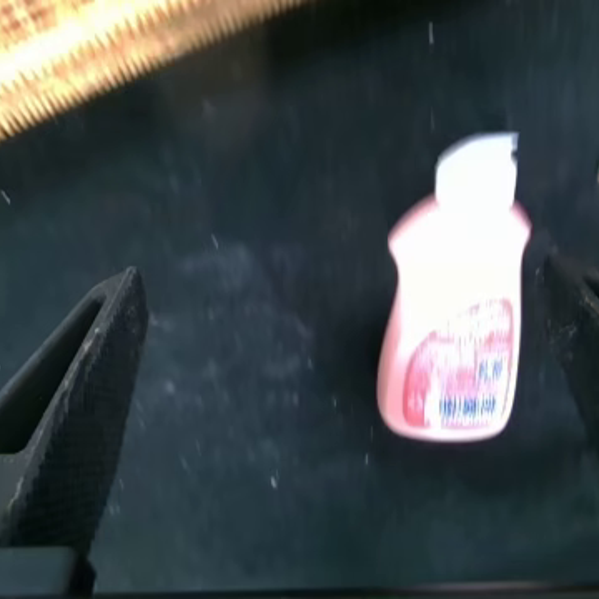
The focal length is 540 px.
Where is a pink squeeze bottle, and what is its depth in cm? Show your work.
Pixel: (461, 235)
Edges: (442, 439), (468, 138)
Size in the image = √((468 - 442)² + (439 - 138)²) = 302 px
True size ≈ 11.5 cm
Distance = focal length × true size / size in the image = 540 × 11.5 / 302 = 20.6 cm
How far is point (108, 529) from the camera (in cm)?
25.6
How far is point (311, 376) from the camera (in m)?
0.235
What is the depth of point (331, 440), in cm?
24.3
